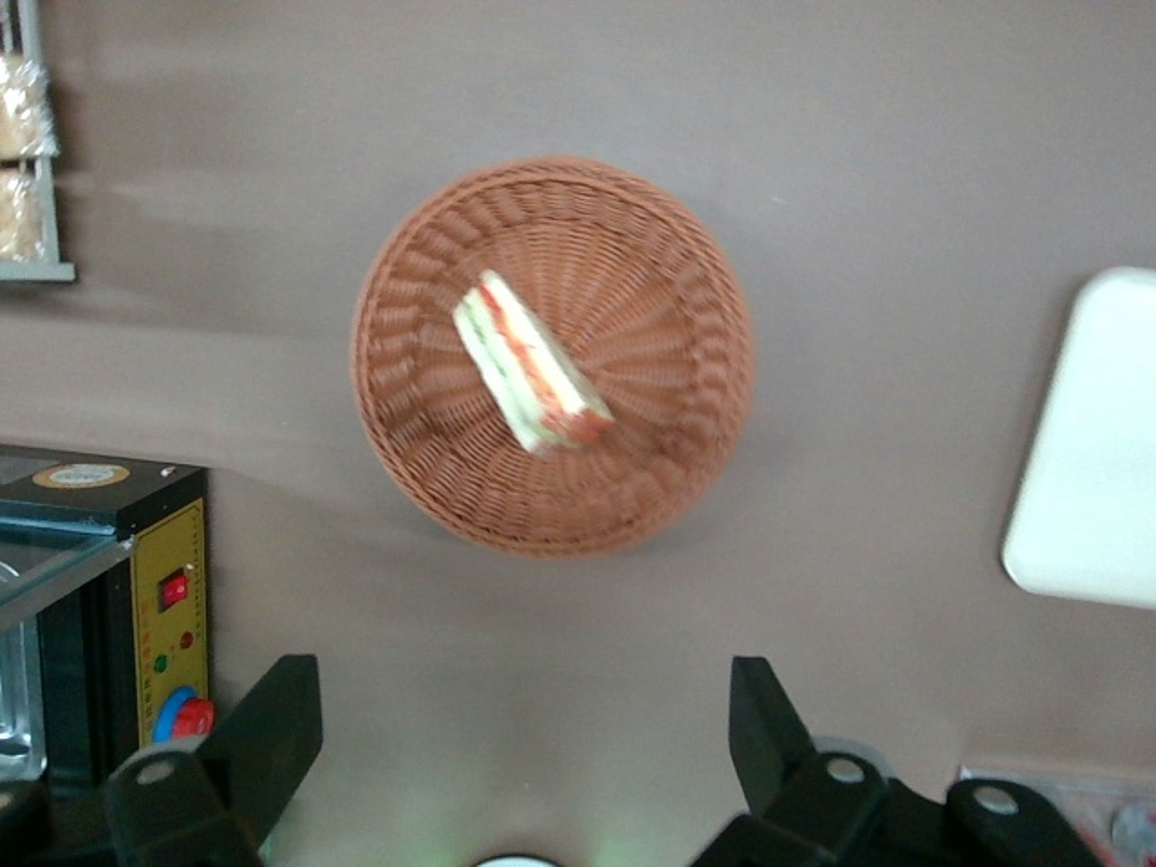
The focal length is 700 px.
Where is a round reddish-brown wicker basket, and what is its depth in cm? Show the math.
Pixel: (678, 461)
Opposite edges: (353, 357), (752, 357)
Span in the image = 752 - 353 = 399 px
Physical span ≈ 28.9 cm
Distance = focal length * physical span / span in the image = 700 * 28.9 / 399 = 50.7 cm
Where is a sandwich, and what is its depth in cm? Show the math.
Pixel: (528, 362)
Opposite edges: (490, 391), (554, 341)
Span in the image = sqrt((554 - 490)^2 + (391 - 341)^2) = 81 px
Physical span ≈ 5.5 cm
Distance = focal length * physical span / span in the image = 700 * 5.5 / 81 = 47.5 cm
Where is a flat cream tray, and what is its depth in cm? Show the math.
Pixel: (1093, 436)
Opposite edges: (1077, 295), (1077, 598)
Span in the image = 598 - 295 = 303 px
Physical span ≈ 25.6 cm
Distance = focal length * physical span / span in the image = 700 * 25.6 / 303 = 59.1 cm
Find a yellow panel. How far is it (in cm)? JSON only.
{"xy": [165, 605], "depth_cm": 53.7}
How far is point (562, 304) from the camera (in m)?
0.535
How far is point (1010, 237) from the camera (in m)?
0.533
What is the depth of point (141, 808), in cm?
9.7
